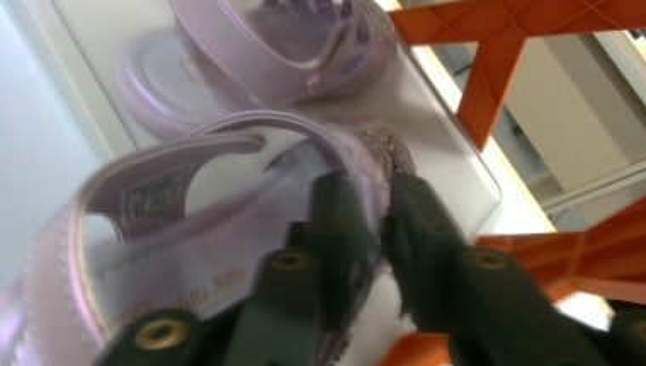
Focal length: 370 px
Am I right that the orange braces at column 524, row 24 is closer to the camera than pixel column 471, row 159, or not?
yes

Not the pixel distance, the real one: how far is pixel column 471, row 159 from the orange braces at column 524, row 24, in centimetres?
about 10.2 cm

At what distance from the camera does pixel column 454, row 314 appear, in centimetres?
about 7.0 cm

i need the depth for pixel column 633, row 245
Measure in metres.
about 0.121 m

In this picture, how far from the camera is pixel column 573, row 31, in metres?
about 0.229 m

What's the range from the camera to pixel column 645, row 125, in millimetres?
about 1174 mm

